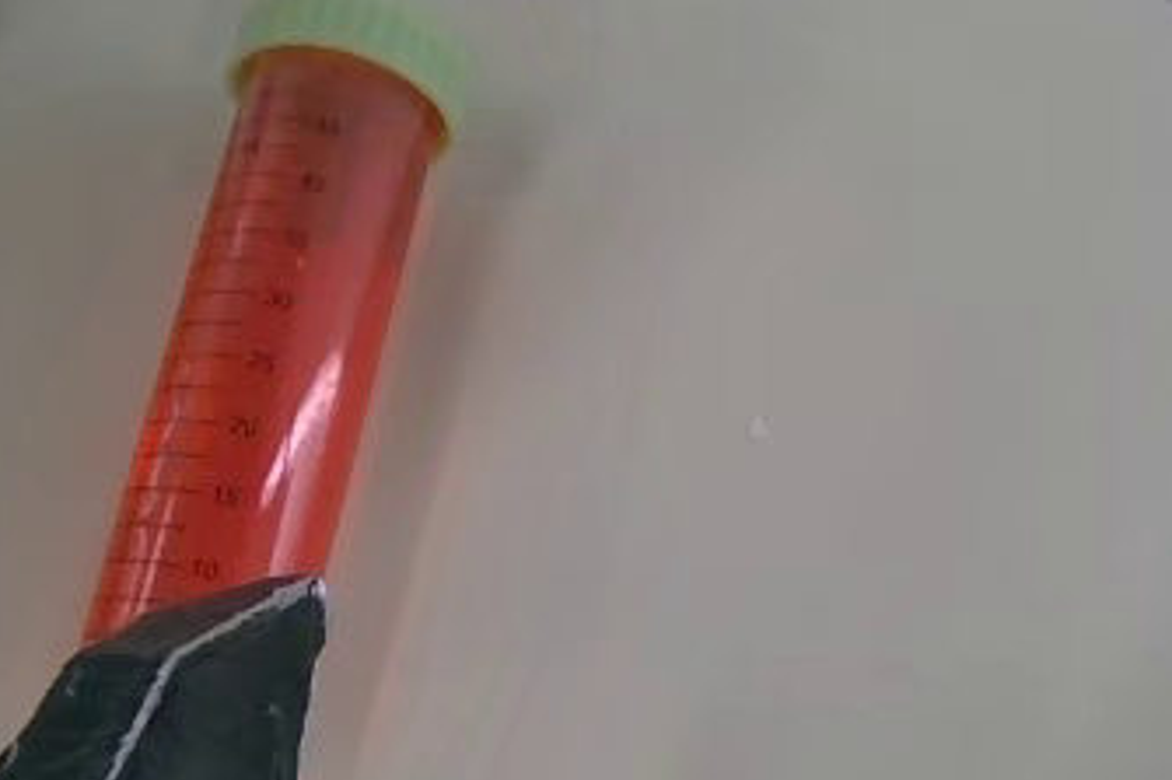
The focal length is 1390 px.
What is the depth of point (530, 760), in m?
0.20
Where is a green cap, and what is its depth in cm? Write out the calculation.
Location: (351, 19)
Edge pixels: (241, 22), (469, 75)
Size in the image = sqrt((469 - 241)^2 + (75 - 22)^2) = 234 px
Physical size: about 3.4 cm
Depth = focal length * physical size / size in the image = 1390 * 3.4 / 234 = 20.2 cm
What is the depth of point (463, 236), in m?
0.23
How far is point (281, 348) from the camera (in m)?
0.19
